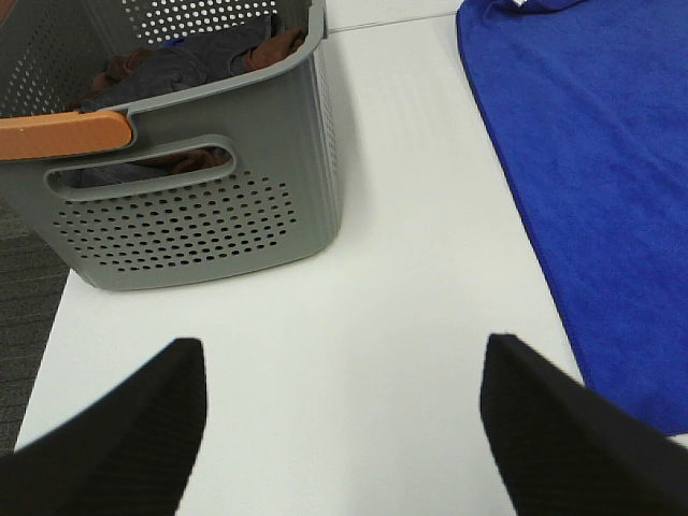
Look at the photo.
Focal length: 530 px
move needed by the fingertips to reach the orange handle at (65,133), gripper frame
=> 15.4 cm left, 1.8 cm up, 20.5 cm forward
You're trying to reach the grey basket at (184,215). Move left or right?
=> Left
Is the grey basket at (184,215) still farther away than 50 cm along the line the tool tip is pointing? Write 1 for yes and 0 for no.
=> 0
